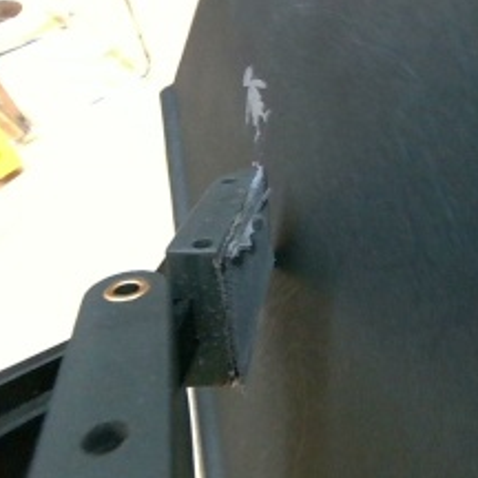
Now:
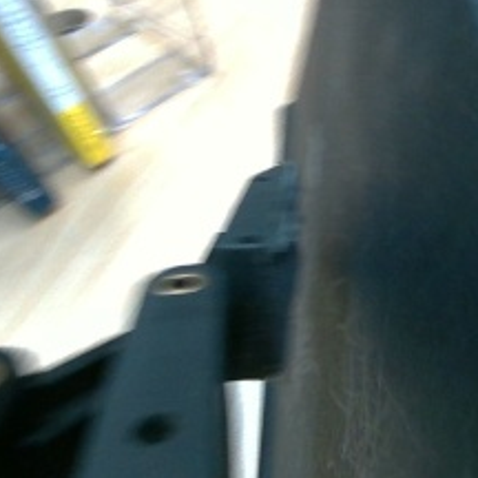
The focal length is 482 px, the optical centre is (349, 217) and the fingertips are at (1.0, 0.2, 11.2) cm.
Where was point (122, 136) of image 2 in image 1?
[39, 142]
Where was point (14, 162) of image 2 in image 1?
out of view
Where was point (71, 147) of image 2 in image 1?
out of view
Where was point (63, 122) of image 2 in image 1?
out of view
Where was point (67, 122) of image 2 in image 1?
out of view
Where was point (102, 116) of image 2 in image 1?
[19, 119]
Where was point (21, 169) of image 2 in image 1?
out of view
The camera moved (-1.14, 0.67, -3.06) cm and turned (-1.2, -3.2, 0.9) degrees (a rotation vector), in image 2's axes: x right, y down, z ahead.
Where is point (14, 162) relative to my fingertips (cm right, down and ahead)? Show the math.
Same point in image 1: out of view, so can't triangulate
Depth by eye ≈ 23.7 cm
Right of the camera ≈ -16.7 cm
Down from the camera ≈ -2.7 cm
From the fingertips = (right, down, depth) - fingertips = (-16.7, -2.7, 23.7) - (1.0, 0.2, 11.2) = (-17.7, -2.9, 12.5) cm
Between the fingers? no
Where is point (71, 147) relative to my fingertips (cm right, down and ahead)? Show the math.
Same point in image 1: out of view, so can't triangulate
Depth by eye ≈ 27.1 cm
Right of the camera ≈ -15.8 cm
Down from the camera ≈ -4.0 cm
From the fingertips = (right, down, depth) - fingertips = (-15.8, -4.0, 27.1) - (1.0, 0.2, 11.2) = (-16.8, -4.2, 15.9) cm
Between the fingers? no
